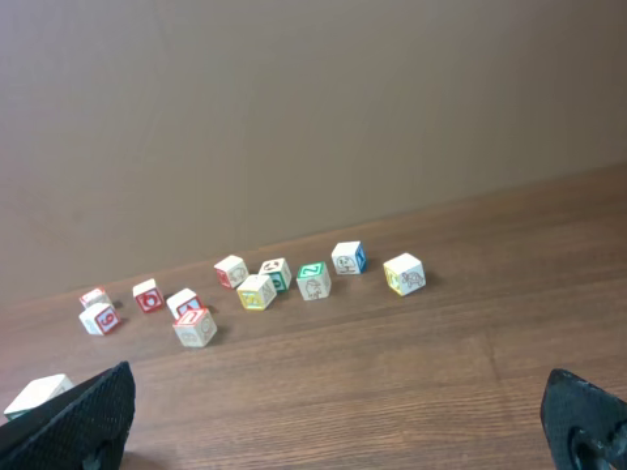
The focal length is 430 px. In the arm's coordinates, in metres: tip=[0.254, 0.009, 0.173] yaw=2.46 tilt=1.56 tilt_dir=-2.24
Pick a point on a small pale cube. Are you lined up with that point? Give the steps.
Small pale cube: pixel (404, 268)
Where the gripper would land, going straight down: below the picture
Gap right in the picture ≈ 0.025 m
Gap up in the picture ≈ 0.312 m
Picture right, in the arm's axes = (cos(yaw), sin(yaw)) = (cos(2.46), sin(2.46)) = (-0.777, 0.630)
Picture up, in the arm's axes = (-sin(yaw), cos(yaw)) = (-0.630, -0.777)
Move = gap right × picture right + gap up × picture up = 0.025 × (-0.777, 0.630) + 0.312 × (-0.630, -0.777) = (-0.216, -0.227) m
Target = tip + move = (0.254, 0.009) + (-0.216, -0.227) = (0.038, -0.218) m
Length of the move = √((-0.216)² + (-0.227)²) = 0.313 m
Lined up (within 0.02 m)? 0.313 ≥ 0.02, so no
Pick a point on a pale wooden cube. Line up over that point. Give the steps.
Pale wooden cube: pixel (195, 328)
Where the gripper would land, going straight down: below the picture
Gap right in the picture ≈ -0.202 m
Gap up in the picture ≈ 0.291 m
Picture right, in the arm's axes = (cos(yaw), sin(yaw)) = (cos(2.46), sin(2.46)) = (-0.777, 0.630)
Picture up, in the arm's axes = (-sin(yaw), cos(yaw)) = (-0.630, -0.777)
Move = gap right × picture right + gap up × picture up = -0.202 × (-0.777, 0.630) + 0.291 × (-0.630, -0.777) = (-0.026, -0.353) m
Target = tip + move = (0.254, 0.009) + (-0.026, -0.353) = (0.228, -0.344) m
Length of the move = √((-0.026)² + (-0.353)²) = 0.354 m
Already lined up (within 0.02 m)? 0.354 ≥ 0.02, so no
